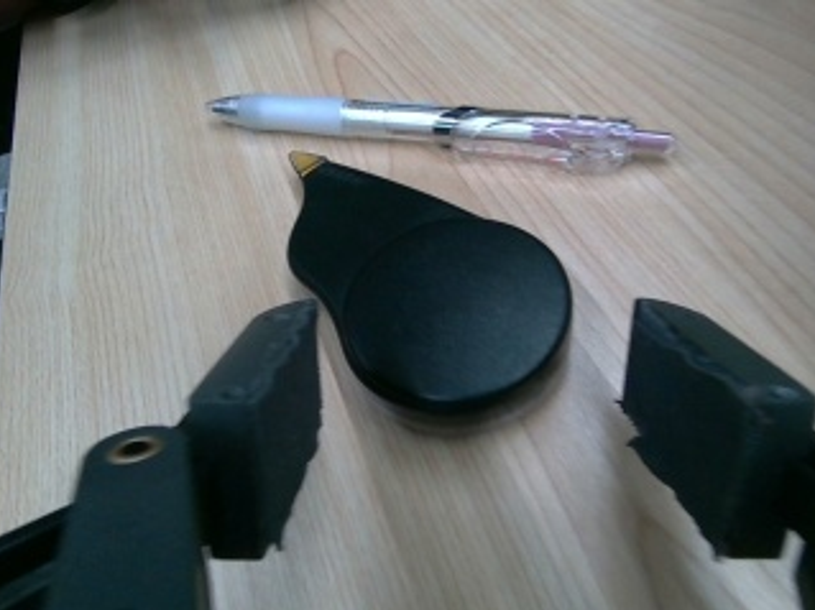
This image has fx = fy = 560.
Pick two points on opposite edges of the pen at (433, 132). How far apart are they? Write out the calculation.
Physical size ≈ 14.5 cm
Edge pixels: (217, 117), (671, 150)
Size in pixels = √((671 - 217)² + (150 - 117)²) = 455 px
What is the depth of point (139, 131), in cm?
19.9
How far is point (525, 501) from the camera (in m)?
0.107
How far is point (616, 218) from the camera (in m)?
0.143
